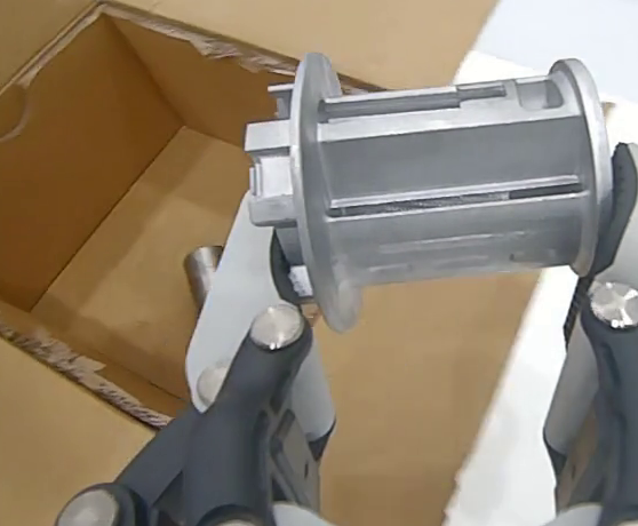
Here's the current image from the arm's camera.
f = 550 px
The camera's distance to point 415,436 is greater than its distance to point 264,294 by 0.14 metres.
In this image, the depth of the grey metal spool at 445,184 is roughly 0.10 metres.
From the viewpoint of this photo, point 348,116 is 0.11 metres away.
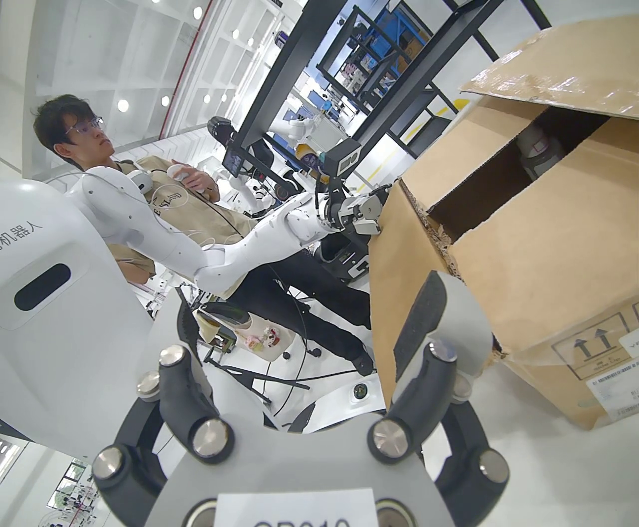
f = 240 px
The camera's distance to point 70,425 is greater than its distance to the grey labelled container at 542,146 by 0.04 metres.
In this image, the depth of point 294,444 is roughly 0.06 metres.
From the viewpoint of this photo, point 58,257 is 0.26 metres away.
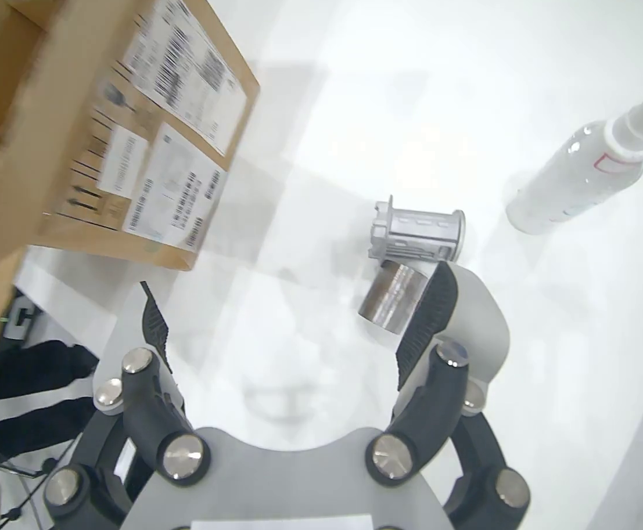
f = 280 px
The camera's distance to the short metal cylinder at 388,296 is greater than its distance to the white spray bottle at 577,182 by 0.08 metres.
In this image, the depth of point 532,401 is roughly 0.22 metres.
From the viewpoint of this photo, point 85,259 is 0.36 metres away.
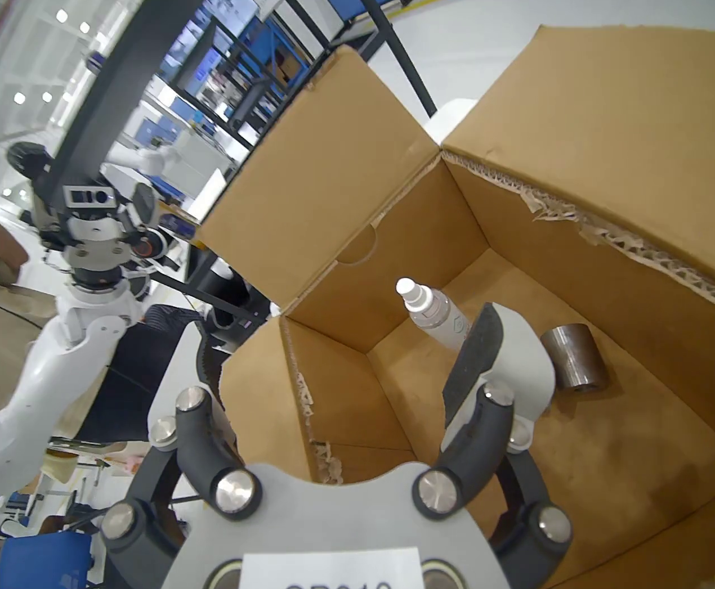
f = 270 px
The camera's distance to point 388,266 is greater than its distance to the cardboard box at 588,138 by 0.16 metres.
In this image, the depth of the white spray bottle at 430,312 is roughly 0.24 metres.
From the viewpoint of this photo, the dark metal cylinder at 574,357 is 0.22 metres away.
